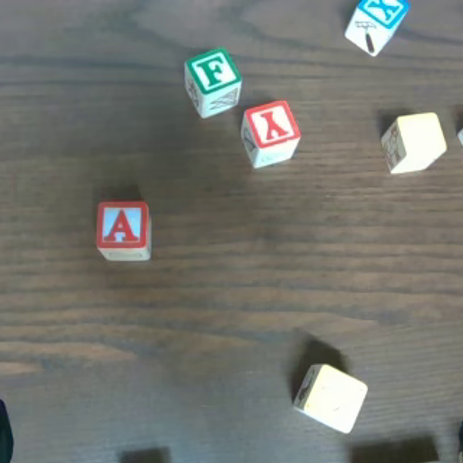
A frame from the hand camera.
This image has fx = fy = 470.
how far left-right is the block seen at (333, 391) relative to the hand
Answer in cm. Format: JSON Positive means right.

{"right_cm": 6}

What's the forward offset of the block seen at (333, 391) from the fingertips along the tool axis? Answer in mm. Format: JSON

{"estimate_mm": 141}

